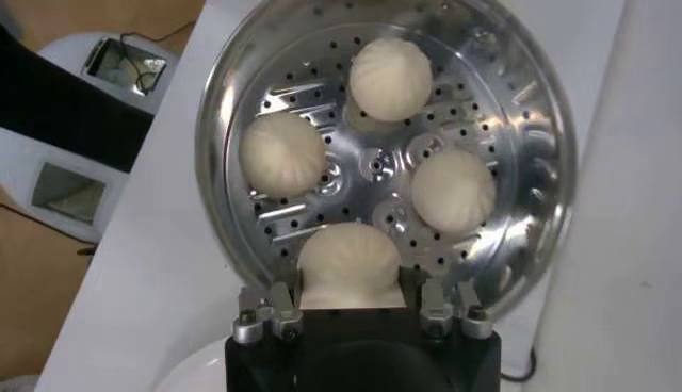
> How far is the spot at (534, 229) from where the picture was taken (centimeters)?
28.8 cm.
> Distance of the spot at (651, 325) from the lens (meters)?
0.486 m.
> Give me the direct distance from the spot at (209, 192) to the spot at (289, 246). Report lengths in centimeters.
9.4 cm.
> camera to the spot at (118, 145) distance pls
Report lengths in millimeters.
887 mm.
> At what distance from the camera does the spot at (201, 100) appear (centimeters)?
24.6 cm.
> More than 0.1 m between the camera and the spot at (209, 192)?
Yes.
